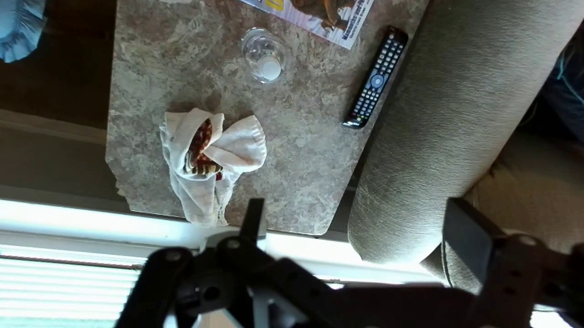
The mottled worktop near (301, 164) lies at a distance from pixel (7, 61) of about 64.1 cm.
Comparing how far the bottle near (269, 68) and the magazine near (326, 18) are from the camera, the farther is the magazine.
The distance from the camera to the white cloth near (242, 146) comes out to 68.8 cm.
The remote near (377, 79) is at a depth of 68.6 cm.
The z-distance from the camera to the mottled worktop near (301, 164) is 77.2 cm.
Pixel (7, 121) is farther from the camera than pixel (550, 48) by 48.6 cm.
